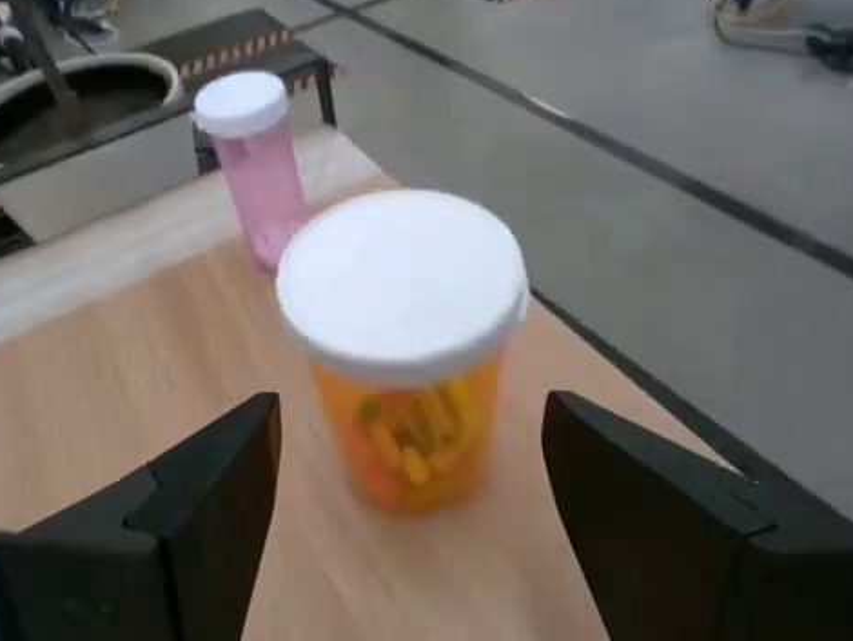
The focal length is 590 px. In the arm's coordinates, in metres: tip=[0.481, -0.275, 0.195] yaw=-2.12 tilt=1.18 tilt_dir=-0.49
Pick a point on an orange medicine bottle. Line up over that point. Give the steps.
Orange medicine bottle: at (403, 342)
Where the gripper would land: (415, 417)
Offset right in the picture ~ 0.000 m
Offset up in the picture ~ -0.005 m (measured in the arm's xy plane; from this camera angle, the point appears above the landing spot)
Picture right, in the arm's axes = (cos(yaw), sin(yaw)) = (cos(-2.12), sin(-2.12)) = (-0.522, -0.853)
Picture up, in the arm's axes = (-sin(yaw), cos(yaw)) = (0.853, -0.522)
Move = offset right * picture right + offset up * picture up = 0.000 * (-0.522, -0.853) + (-0.005) * (0.853, -0.522) = (-0.004, 0.003) m
New position = tip + move = (0.481, -0.275) + (-0.004, 0.003) = (0.477, -0.272) m
Length of the move = sqrt((-0.004)**2 + 0.003**2) = 0.005 m
Lined up before the move (within 0.02 m)? 0.005 < 0.02, so yes
